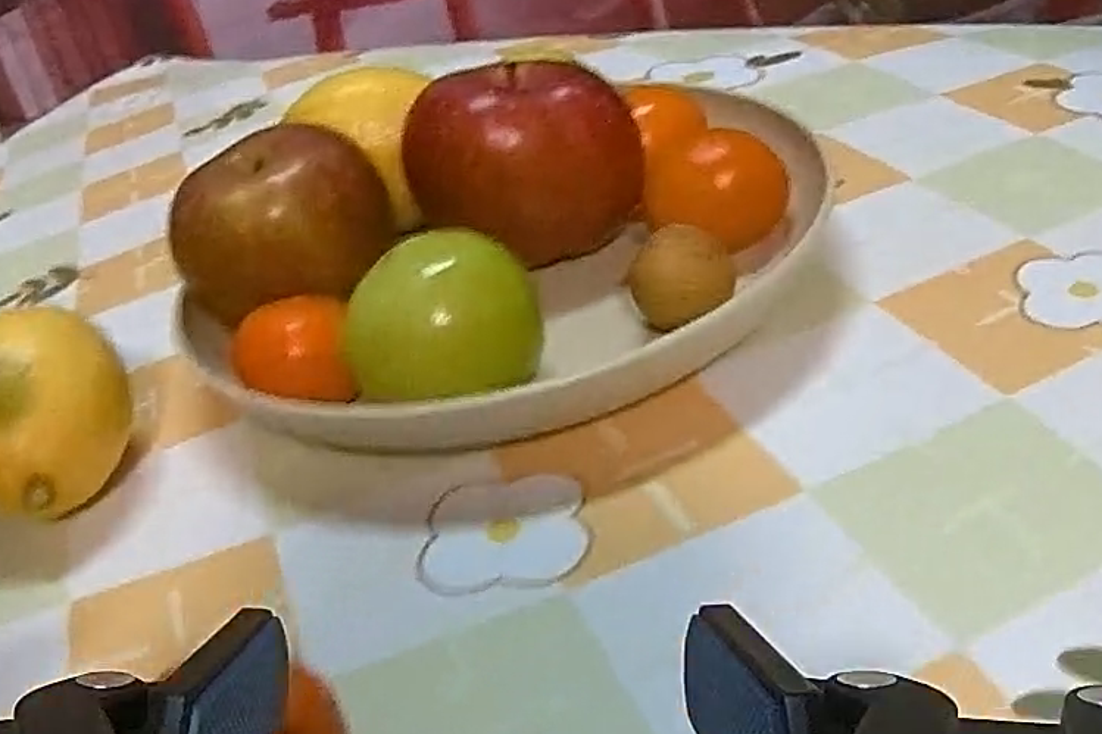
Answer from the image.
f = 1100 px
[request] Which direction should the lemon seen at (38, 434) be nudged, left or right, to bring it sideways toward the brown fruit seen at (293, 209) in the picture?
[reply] right
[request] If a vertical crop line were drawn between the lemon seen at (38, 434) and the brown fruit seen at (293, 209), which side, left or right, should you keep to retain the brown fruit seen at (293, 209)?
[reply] right
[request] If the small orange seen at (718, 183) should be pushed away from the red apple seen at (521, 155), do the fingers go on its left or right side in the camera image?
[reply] left
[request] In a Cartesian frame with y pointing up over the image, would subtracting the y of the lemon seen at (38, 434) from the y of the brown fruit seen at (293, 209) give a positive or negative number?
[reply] positive
